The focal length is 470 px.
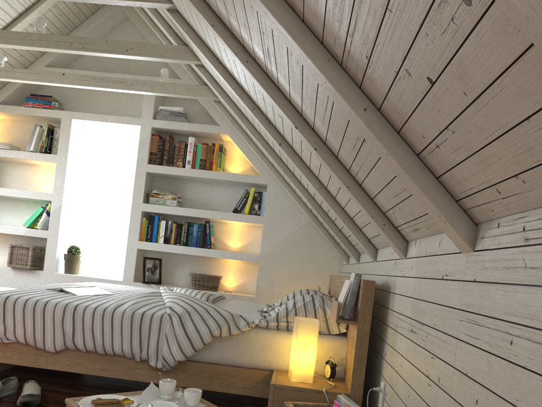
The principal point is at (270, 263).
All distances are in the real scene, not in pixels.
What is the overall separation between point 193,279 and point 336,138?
2672 mm

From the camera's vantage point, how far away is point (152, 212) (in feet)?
13.1

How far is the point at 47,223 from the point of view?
4095 millimetres

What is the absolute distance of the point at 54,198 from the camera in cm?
399

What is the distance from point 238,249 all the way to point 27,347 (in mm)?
2196

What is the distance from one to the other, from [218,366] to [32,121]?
3.38 meters

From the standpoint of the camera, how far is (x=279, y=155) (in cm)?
271

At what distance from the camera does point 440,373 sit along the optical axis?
107 centimetres

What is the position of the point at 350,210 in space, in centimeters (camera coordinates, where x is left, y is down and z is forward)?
(-35, -23, 202)

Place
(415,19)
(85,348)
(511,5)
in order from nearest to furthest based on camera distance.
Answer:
(511,5) < (415,19) < (85,348)

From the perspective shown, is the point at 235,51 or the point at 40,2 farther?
the point at 40,2

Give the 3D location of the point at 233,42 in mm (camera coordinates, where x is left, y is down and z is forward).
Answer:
(127, -755, 1590)

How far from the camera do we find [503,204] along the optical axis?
2.59 feet

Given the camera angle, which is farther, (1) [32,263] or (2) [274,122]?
(1) [32,263]

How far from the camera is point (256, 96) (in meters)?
2.03

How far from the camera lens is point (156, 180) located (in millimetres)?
4138

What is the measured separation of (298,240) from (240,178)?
708mm

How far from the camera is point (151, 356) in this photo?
1995 millimetres

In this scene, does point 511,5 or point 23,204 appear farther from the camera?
point 23,204

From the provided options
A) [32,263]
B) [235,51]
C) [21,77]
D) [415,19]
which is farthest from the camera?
[32,263]

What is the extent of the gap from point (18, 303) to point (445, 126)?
76.8 inches

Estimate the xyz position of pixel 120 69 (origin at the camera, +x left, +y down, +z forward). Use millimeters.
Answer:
(1345, -1740, 4171)

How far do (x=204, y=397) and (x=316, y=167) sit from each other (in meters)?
1.30
